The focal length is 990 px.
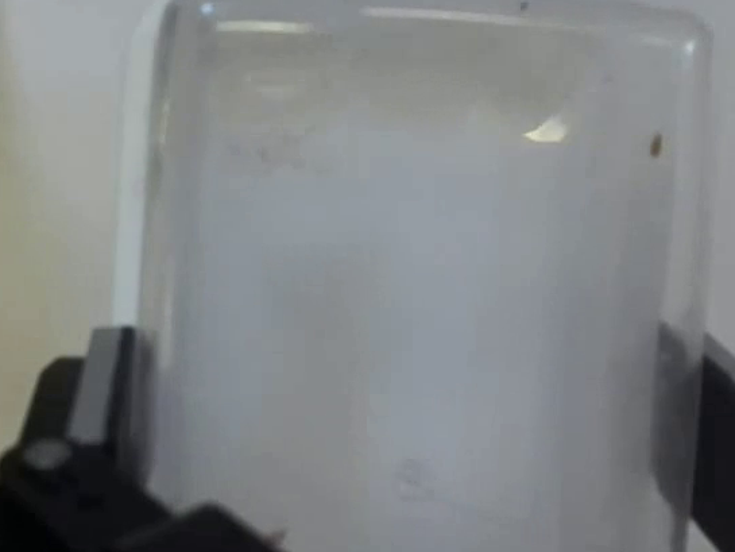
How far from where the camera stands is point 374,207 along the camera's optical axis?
0.210 metres

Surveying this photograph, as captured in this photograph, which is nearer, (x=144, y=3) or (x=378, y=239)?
(x=378, y=239)

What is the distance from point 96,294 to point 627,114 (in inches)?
5.54

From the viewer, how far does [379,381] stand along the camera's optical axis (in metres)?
0.211

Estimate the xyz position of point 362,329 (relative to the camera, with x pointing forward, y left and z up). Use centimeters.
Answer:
(21.1, 0.2, -1.1)

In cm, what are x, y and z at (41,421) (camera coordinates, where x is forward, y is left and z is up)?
(12.4, 4.2, -1.9)

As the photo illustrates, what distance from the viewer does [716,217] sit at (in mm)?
260

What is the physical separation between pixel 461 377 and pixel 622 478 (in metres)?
0.039

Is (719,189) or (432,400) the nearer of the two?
(432,400)

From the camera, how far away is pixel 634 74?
0.714 ft

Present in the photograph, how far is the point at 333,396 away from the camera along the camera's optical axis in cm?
21.0

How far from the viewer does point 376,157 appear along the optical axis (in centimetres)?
20.9

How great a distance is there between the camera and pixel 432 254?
8.34 inches

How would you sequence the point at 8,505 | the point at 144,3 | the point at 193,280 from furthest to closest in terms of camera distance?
1. the point at 144,3
2. the point at 193,280
3. the point at 8,505

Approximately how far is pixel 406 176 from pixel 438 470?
0.062 metres

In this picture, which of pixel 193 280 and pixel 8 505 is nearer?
pixel 8 505

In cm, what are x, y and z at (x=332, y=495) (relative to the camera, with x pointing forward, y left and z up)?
(20.9, 0.8, -4.6)

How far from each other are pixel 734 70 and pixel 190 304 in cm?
14.3

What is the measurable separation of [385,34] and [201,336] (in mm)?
73

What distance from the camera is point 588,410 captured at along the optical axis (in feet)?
0.714

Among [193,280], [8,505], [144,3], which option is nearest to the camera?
[8,505]

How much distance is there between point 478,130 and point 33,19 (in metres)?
0.124

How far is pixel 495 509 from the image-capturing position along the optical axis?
0.703 ft
